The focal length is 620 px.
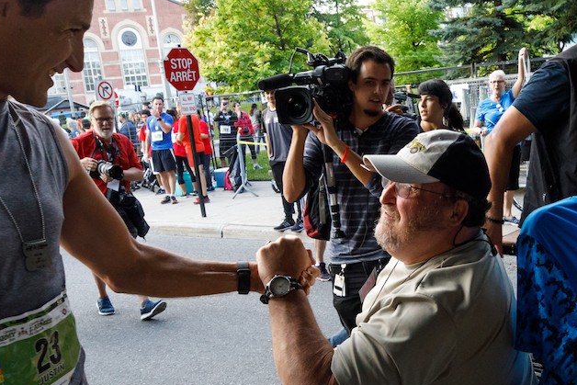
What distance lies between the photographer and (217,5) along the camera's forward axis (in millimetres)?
26855

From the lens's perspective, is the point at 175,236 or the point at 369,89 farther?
the point at 175,236

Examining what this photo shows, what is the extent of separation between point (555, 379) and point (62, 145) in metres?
1.47

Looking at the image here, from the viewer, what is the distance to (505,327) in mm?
1903

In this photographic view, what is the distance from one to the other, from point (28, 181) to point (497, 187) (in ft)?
8.18

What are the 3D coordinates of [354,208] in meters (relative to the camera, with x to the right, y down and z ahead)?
(0.36, 0.09, 3.62)

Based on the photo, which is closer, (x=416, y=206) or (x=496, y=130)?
(x=416, y=206)

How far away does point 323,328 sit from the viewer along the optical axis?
16.7ft

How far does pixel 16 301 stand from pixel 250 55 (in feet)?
81.8

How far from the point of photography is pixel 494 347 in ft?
6.15

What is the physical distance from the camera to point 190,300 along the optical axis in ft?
20.1

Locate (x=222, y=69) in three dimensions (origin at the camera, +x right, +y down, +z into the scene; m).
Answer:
(-2.83, -5.25, 26.35)

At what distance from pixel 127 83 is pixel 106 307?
56509 mm

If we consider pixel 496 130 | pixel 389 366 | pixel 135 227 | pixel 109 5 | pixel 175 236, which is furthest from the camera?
pixel 109 5

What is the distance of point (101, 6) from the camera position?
57187mm

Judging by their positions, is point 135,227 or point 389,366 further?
point 135,227

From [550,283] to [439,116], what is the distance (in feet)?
16.1

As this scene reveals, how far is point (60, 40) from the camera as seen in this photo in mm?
1306

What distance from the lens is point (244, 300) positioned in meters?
5.95

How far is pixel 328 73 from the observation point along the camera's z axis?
3.63 m

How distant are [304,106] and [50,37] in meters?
2.32

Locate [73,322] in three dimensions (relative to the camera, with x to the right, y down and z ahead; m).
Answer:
(-0.54, 0.33, 1.50)

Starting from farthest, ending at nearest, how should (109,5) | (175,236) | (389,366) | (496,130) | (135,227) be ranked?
(109,5)
(175,236)
(135,227)
(496,130)
(389,366)
